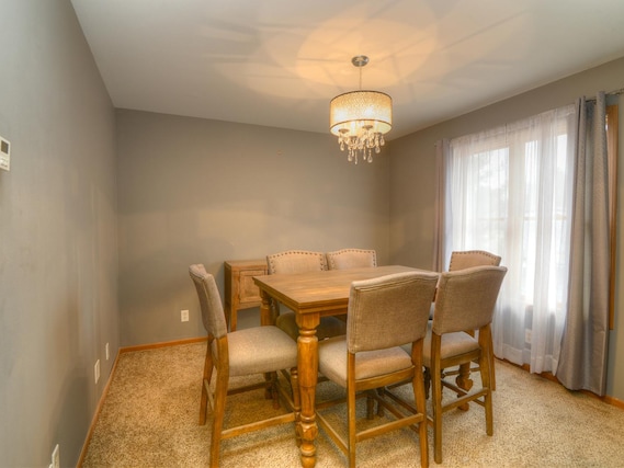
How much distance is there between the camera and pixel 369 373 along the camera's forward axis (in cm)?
159

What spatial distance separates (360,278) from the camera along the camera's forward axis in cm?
232

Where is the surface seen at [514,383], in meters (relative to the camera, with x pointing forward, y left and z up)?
(2.60, -1.61, -1.18)

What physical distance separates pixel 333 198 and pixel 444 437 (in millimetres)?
2867

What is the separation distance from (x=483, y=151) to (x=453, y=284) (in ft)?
6.74

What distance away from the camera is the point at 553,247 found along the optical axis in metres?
2.61

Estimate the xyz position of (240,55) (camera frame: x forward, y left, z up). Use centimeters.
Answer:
(221, 48, 121)

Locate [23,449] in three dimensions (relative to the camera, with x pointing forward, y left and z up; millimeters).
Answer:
(1051, 925, -693)

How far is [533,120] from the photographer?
8.97ft

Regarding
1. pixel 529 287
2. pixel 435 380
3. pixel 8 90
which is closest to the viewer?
pixel 8 90

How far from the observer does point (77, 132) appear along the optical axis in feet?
5.87

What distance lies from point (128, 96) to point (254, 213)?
1620mm

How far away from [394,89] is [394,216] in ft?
6.43

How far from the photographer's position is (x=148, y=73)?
2477 millimetres

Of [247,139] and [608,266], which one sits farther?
[247,139]

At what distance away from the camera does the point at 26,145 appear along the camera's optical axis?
44.4 inches

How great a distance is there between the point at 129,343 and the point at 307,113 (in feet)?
9.61

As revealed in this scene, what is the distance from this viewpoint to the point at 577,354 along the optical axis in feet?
7.86

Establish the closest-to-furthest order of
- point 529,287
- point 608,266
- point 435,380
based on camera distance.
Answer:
point 435,380 → point 608,266 → point 529,287

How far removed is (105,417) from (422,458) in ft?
6.42

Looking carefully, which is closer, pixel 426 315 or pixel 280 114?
pixel 426 315

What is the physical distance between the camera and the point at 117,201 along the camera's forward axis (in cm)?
318

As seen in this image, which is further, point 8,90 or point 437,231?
point 437,231
